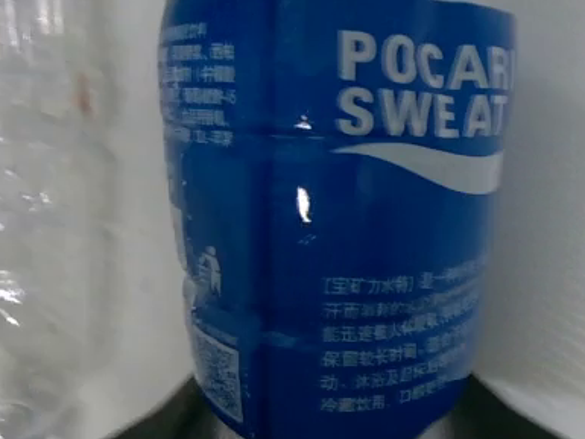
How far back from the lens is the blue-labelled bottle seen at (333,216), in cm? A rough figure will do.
9 cm from the camera.
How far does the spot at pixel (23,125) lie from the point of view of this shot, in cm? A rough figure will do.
The spot at pixel (23,125) sits about 18 cm away.
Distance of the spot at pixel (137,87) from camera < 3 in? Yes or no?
no
